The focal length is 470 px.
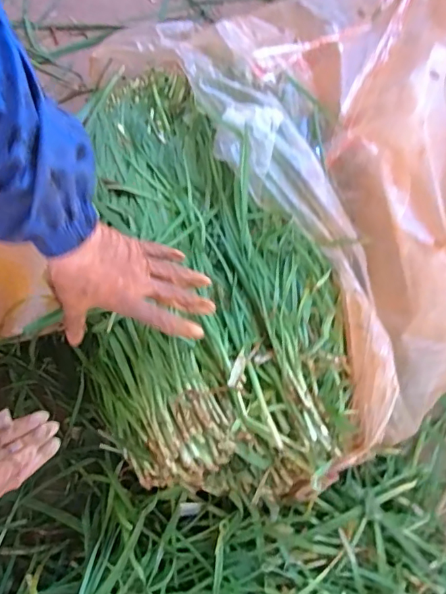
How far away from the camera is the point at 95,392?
0.633 m

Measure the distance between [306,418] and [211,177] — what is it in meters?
0.332

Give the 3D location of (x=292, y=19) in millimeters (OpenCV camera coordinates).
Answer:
(106, -431, 690)

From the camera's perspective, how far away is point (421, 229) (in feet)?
1.921

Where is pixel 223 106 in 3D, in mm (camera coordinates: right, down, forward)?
(0, -258, 606)

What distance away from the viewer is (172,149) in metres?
0.649

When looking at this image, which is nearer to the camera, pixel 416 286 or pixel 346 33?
pixel 416 286

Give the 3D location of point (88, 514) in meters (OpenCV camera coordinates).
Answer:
(-0.170, 0.267, 0.608)

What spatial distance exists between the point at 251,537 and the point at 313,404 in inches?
7.44

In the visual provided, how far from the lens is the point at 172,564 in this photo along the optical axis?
0.569m

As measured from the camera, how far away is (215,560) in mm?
564

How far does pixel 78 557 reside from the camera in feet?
1.991

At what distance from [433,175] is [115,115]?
0.437 meters

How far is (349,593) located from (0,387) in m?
0.489

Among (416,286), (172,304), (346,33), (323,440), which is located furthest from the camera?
(346,33)

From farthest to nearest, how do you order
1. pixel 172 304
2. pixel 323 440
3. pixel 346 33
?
pixel 346 33 → pixel 323 440 → pixel 172 304

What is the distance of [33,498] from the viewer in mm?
629

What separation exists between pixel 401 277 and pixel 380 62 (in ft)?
1.094

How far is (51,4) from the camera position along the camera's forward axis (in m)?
0.732

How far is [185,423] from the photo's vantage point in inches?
18.45

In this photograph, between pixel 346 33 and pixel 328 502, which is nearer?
pixel 328 502

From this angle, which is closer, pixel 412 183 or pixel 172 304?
pixel 172 304

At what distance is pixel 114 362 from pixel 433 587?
473 mm
